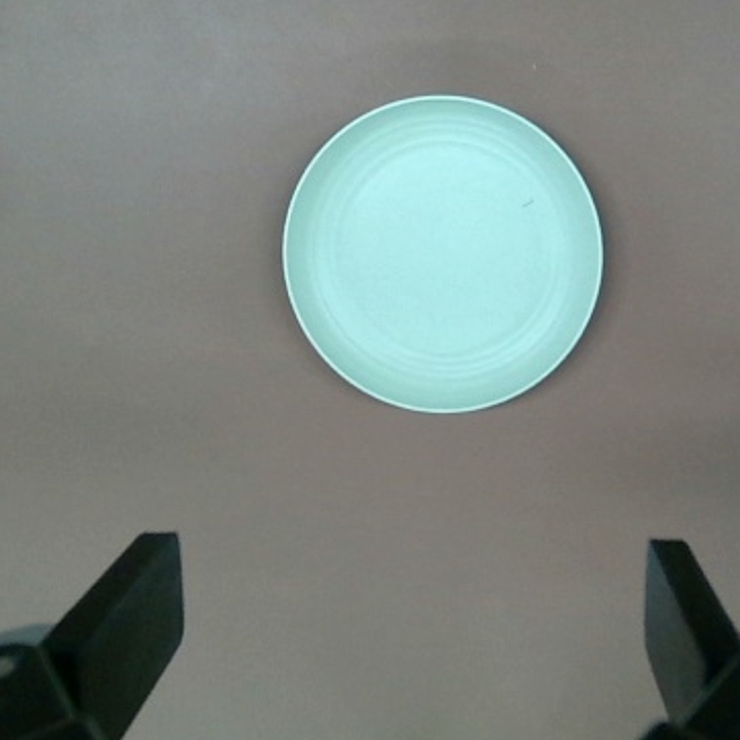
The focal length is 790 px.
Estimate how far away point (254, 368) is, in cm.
60.6
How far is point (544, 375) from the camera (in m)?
0.571
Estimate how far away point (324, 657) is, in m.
0.635
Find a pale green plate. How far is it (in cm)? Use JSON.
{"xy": [442, 258], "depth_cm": 57.8}
